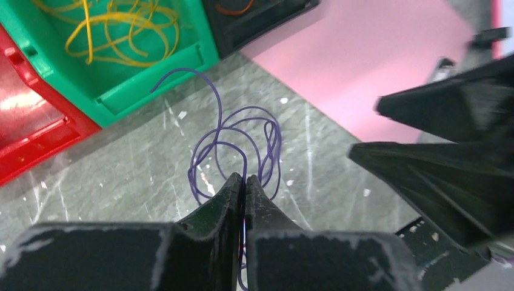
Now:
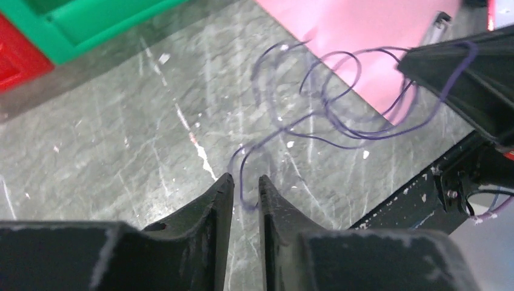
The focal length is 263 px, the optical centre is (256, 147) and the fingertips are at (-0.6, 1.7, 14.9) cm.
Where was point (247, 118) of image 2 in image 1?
[250, 160]
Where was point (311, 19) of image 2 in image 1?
[309, 75]
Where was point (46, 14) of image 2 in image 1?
[97, 98]
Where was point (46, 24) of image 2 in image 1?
[97, 104]
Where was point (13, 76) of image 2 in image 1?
[75, 137]
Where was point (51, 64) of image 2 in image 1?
[100, 127]
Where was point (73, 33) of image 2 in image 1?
[114, 107]
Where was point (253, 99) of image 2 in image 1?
[256, 145]
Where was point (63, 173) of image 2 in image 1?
[105, 203]
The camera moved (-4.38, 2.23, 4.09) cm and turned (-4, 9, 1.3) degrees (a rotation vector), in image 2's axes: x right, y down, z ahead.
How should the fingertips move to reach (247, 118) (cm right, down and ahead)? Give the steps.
In image 1: (250, 160)
Lens distortion: small
Without the rotation = (250, 160) rotated by (4, -9, -1.3) degrees = (208, 142)
Shift in x = 208 − 247 = -39 px
Pixels from centre = 208 − 256 = -48 px
Depth = (focal length × move right − pixels from centre × move ahead) ÷ shift = (263 × (-4.38) − (-48) × 4.09) ÷ (-39) = (-1151.94 − (-196.32)) ÷ (-39) = -955.62 ÷ (-39) = 24.5 cm
Right of the camera = (x − centre x) × depth ÷ focal length = (247 − 256) × 24.5 ÷ 263 = -0.8 cm
Down from the camera = (y − centre y) × depth ÷ focal length = (118 − 147) × 24.5 ÷ 263 = -2.7 cm
Offset = (right, down, depth) − fingertips = (-0.8, -2.7, 24.5) − (-0.6, 1.7, 14.9) = (-0.2, -4.4, 9.6) cm
Is that point where the fingertips would close? no
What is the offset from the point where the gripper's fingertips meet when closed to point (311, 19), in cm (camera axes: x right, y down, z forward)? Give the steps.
In image 1: (309, 75)
Lens distortion: small
Without the rotation = (309, 75) rotated by (4, -9, -1.3) degrees = (266, 56)
Shift in x = 266 − 311 = -45 px
Pixels from centre = 266 − 256 = 10 px
Depth = (focal length × move right − pixels from centre × move ahead) ÷ shift = (263 × (-4.38) − 10 × 4.09) ÷ (-45) = (-1151.94 − 40.9) ÷ (-45) = -1192.84 ÷ (-45) = 26.5 cm
Right of the camera = (x − centre x) × depth ÷ focal length = (311 − 256) × 26.5 ÷ 263 = 5.5 cm
Down from the camera = (y − centre y) × depth ÷ focal length = (19 − 147) × 26.5 ÷ 263 = -12.9 cm
Offset = (right, down, depth) − fingertips = (5.5, -12.9, 26.5) − (-0.6, 1.7, 14.9) = (6.1, -14.6, 11.6) cm
Is that point where the fingertips would close? no
